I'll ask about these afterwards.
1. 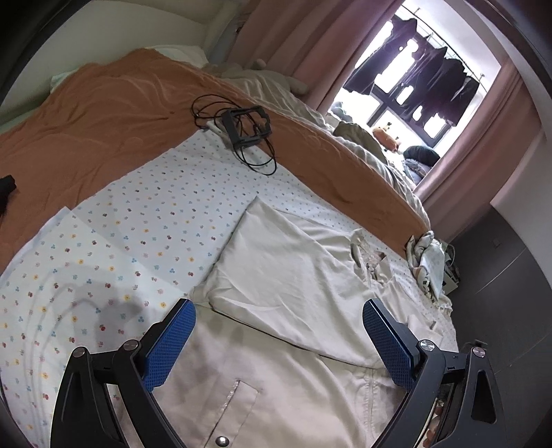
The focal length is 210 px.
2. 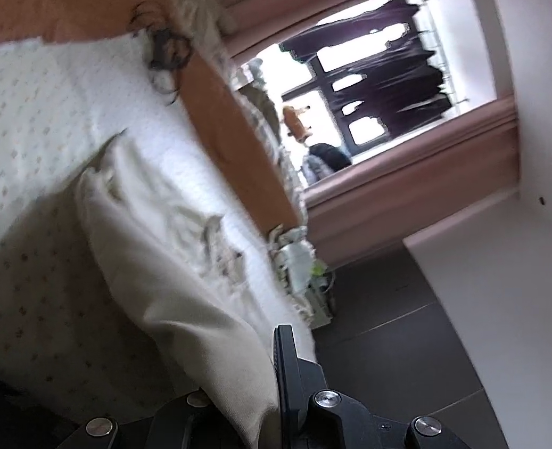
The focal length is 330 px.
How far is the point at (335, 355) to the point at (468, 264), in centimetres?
117 cm
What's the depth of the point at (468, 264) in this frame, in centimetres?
210 cm
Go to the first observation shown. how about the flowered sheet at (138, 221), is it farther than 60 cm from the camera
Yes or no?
no
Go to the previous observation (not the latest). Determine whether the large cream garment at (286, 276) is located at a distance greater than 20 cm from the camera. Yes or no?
yes
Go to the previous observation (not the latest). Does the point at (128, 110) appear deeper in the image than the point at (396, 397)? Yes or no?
yes
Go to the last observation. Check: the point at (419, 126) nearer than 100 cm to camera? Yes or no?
no
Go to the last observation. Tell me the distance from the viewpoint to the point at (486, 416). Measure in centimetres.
128 cm
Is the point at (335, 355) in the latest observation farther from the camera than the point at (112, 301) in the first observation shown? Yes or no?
yes
